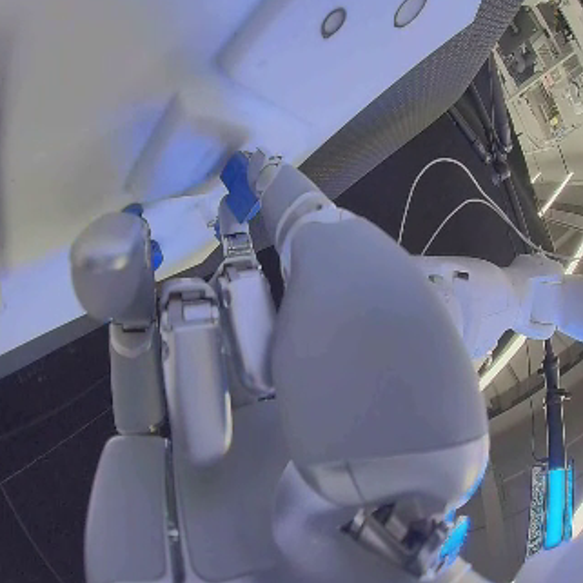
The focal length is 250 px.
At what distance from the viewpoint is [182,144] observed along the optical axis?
9.2 cm

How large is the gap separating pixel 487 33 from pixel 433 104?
6.57 inches

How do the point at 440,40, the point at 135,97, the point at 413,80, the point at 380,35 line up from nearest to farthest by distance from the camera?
the point at 135,97 < the point at 380,35 < the point at 440,40 < the point at 413,80

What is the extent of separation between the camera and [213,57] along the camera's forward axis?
6.7 cm

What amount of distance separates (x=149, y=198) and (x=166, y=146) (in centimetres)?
4.3

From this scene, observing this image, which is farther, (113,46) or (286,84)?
(286,84)

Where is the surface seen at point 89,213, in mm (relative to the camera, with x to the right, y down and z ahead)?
(-97, -27, 92)

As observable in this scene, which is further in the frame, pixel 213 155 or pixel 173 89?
pixel 213 155

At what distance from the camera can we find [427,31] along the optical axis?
0.351ft

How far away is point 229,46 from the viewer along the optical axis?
0.066m

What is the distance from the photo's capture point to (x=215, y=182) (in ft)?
0.453

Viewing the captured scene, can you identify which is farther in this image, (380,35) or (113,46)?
(380,35)

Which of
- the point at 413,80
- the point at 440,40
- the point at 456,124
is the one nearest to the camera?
the point at 440,40

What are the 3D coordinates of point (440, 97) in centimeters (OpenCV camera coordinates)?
(24.9, -25.2, 30.6)

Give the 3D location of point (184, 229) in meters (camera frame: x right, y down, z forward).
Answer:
(-0.091, -0.040, 0.192)

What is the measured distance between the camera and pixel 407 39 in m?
0.106

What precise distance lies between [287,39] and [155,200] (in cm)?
10.1

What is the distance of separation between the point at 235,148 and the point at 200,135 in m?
0.029

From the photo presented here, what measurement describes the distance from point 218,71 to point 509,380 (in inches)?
137.28

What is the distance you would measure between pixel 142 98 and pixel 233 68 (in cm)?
3.4

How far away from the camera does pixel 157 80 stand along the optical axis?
2.45 inches

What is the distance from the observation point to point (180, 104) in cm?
7.6

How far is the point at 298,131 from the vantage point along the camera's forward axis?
0.154 meters
